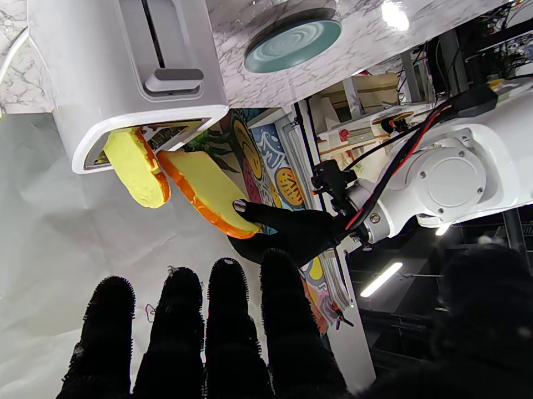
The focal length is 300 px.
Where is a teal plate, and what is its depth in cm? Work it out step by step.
Position in the image: (292, 37)
Opposite edges: (245, 65), (340, 27)
Apparent size = sqrt((340 - 245)^2 + (65 - 27)^2) = 102 px
Actual size ≈ 17.8 cm
Distance = focal length * actual size / apparent size = 300 * 17.8 / 102 = 52.4 cm
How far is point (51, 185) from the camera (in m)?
0.866
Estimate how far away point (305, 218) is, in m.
0.364
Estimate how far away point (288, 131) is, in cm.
150.9
